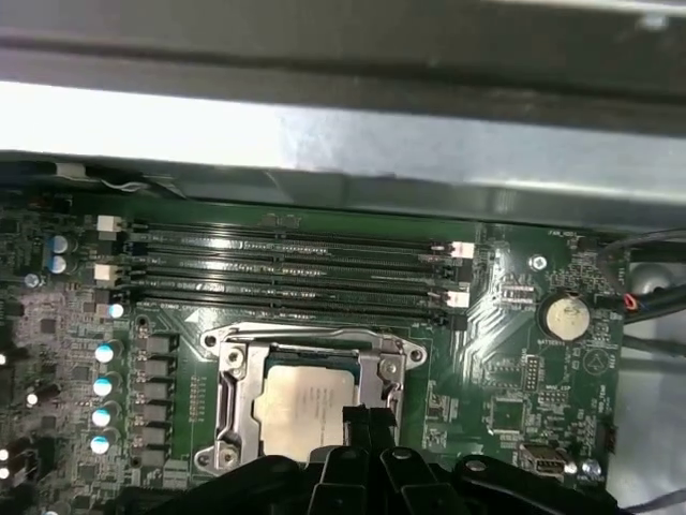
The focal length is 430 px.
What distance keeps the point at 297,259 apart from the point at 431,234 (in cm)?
6.3

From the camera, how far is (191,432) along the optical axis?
19.9 cm

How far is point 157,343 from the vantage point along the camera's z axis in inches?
7.51

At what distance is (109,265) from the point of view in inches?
6.98

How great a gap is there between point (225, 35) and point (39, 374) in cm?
21.6

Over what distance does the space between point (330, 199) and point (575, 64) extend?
0.13 m

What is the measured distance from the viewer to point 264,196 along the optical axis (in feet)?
0.61

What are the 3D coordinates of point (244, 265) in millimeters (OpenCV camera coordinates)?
(-45, 1, 195)

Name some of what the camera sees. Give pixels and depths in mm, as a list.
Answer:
- metal-framed square socket [230,402]: 194 mm
- grey case wall [343,151]: 45 mm

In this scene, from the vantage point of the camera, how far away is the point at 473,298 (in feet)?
0.65

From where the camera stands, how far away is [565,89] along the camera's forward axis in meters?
0.04

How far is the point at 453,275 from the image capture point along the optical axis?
0.18 meters

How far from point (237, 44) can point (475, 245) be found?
171mm

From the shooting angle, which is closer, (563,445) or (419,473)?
(419,473)

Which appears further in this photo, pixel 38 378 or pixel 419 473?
pixel 38 378

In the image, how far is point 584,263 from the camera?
0.20 m

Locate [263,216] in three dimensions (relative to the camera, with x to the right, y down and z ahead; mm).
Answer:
(-37, -21, 195)

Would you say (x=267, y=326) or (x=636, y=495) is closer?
(x=267, y=326)
